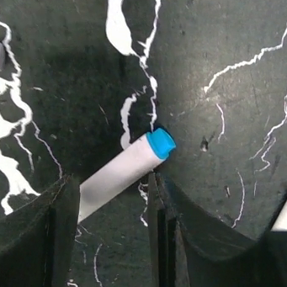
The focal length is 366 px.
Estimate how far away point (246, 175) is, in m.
0.16
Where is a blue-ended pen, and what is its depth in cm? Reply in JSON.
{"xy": [132, 162], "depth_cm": 14.7}
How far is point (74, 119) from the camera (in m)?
0.15
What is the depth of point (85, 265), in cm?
18.2
